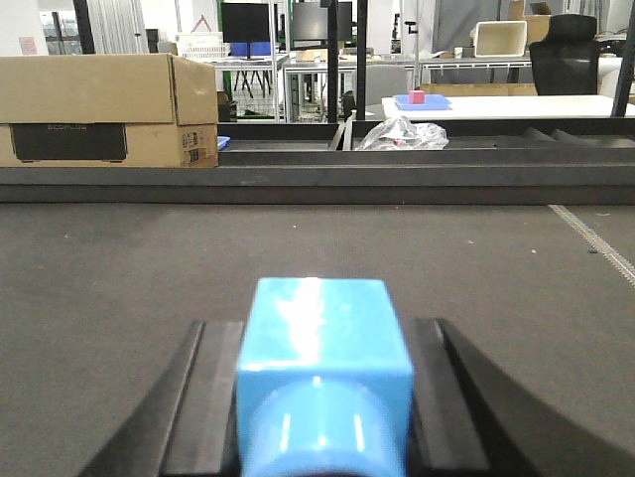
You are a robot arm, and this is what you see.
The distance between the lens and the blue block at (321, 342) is 9 cm.
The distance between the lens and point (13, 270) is 75 cm.
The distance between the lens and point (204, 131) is 111 cm.
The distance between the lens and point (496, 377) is 9 cm.
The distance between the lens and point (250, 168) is 95 cm.
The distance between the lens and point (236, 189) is 98 cm.
